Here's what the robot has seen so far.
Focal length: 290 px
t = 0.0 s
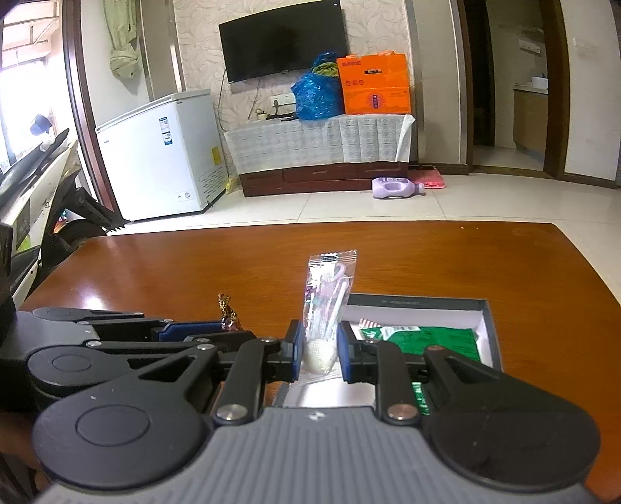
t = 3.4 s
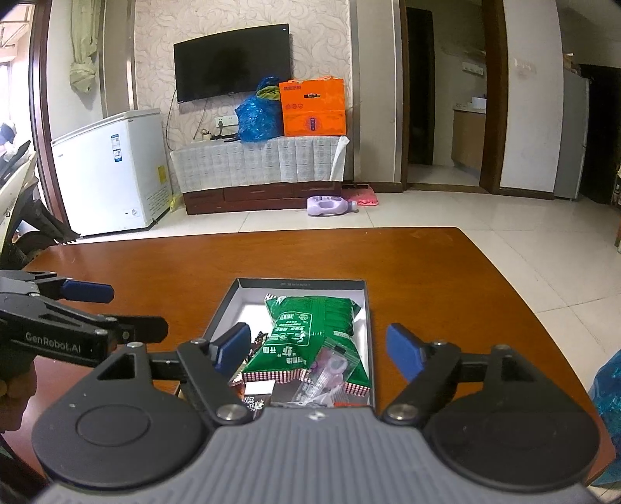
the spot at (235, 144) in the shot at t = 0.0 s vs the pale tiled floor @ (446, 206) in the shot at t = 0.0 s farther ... spot at (235, 144) in the shot at t = 0.0 s
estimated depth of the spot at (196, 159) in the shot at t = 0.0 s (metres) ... 1.98
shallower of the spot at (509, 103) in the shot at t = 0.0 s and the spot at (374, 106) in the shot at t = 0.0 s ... spot at (374, 106) in the shot at t = 0.0 s
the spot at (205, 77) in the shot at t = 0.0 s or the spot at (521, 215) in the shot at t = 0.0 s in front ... spot at (521, 215) in the shot at t = 0.0 s
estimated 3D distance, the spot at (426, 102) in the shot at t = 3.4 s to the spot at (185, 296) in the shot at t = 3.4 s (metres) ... 3.86
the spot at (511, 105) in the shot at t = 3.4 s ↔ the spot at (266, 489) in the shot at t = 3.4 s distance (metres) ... 3.34
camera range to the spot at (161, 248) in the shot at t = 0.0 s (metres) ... 0.64
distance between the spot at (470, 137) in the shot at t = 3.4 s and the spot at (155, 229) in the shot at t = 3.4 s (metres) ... 3.55
